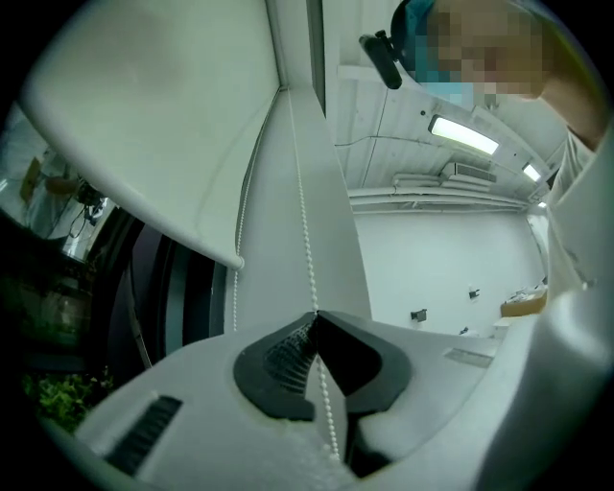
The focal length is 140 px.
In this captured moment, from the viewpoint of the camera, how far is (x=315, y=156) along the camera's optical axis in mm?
318

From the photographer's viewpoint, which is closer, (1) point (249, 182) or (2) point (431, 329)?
(1) point (249, 182)

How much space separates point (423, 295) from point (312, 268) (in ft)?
6.425

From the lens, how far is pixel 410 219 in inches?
72.66

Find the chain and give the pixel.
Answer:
[305, 230]

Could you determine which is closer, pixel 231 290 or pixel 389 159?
pixel 231 290

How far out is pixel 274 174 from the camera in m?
0.303

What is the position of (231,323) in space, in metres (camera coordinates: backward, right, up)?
(-0.192, -0.120, -0.123)

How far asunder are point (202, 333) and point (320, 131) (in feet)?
1.756

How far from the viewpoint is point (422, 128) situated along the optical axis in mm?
1031

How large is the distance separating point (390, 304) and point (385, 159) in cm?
170.3

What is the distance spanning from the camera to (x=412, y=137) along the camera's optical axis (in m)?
1.157

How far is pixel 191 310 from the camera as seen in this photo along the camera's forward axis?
16.6 cm

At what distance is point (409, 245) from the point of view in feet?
5.624

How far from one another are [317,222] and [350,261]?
0.284 feet

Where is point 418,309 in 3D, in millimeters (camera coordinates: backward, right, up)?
(-1405, 1308, -777)

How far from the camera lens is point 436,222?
1779 millimetres

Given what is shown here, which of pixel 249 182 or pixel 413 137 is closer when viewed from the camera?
pixel 249 182
